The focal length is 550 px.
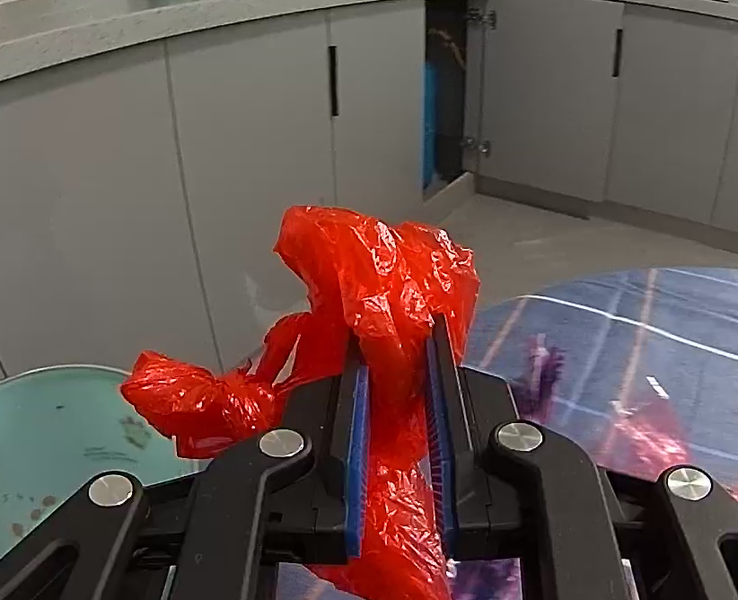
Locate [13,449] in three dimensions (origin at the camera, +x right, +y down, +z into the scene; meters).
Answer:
(-0.275, 0.130, 0.360)

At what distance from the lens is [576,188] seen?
1.754 m

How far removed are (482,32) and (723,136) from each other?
85.9 centimetres

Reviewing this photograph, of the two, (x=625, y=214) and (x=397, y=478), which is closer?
(x=397, y=478)

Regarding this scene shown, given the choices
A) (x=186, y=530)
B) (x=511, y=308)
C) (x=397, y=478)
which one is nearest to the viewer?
(x=186, y=530)

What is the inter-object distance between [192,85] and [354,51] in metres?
0.443

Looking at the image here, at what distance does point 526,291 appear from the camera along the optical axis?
4.830 feet

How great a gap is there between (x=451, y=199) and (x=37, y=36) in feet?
4.820

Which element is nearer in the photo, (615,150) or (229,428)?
(229,428)

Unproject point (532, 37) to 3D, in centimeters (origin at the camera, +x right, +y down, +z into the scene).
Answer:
(52.3, -81.7, 155.7)

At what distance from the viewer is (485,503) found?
0.229 ft

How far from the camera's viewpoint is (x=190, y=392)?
13.0 centimetres

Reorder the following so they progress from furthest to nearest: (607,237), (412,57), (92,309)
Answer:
(607,237), (412,57), (92,309)

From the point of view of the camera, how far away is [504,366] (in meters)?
0.344

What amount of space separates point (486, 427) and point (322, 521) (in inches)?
1.15

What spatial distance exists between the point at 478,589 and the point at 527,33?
67.37 inches

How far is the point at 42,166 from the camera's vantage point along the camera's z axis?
635mm

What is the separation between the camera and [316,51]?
3.293ft

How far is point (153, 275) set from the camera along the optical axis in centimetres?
87.5

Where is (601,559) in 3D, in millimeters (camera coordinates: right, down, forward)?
(26, 31, 55)

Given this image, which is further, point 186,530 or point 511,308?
point 511,308

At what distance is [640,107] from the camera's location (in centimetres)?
148.6
